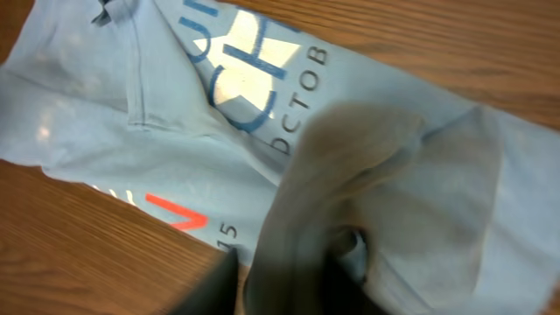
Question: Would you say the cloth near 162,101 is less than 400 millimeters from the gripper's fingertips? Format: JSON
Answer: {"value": true}

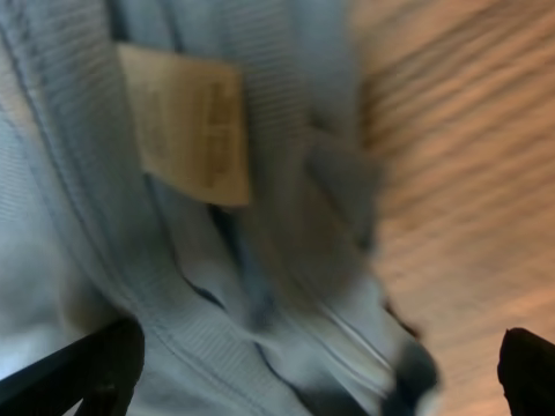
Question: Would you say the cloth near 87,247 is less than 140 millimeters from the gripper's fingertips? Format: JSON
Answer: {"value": true}

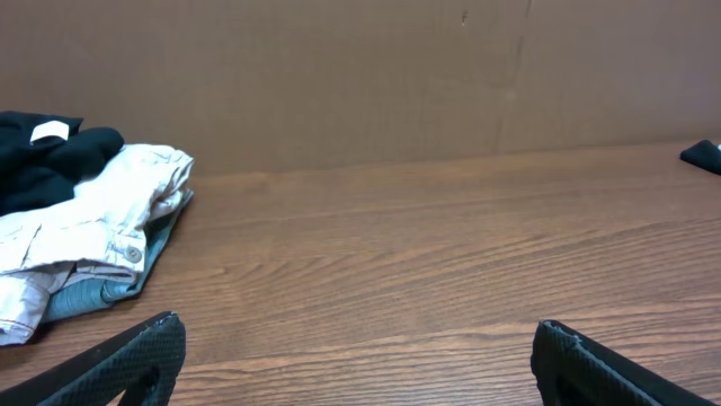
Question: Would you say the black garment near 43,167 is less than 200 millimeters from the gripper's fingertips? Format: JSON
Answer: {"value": false}

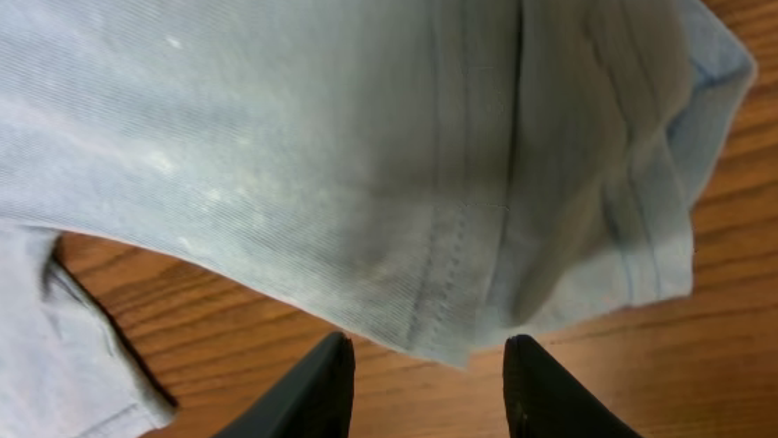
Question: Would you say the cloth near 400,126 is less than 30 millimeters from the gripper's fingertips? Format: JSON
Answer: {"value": false}

